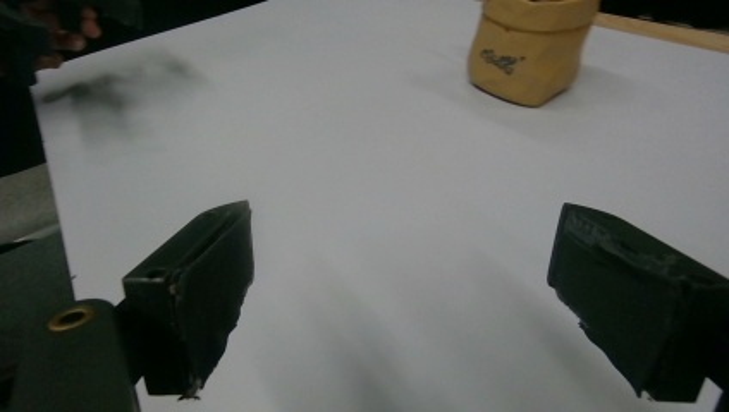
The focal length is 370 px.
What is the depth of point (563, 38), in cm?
25.2
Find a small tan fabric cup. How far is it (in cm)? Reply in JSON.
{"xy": [532, 31], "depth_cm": 25.2}
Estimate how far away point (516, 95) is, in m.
0.285
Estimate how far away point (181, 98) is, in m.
0.365
